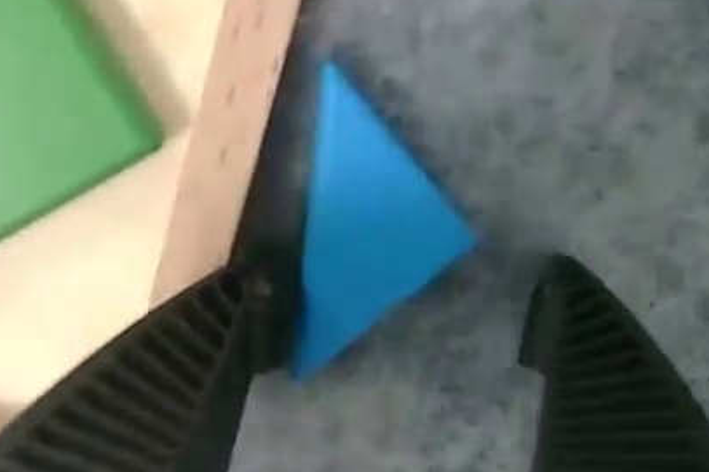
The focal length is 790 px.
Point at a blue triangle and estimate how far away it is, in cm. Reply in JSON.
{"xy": [370, 206], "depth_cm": 11.3}
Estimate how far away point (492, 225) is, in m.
0.119
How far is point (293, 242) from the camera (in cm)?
12.0
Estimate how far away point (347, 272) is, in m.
0.116
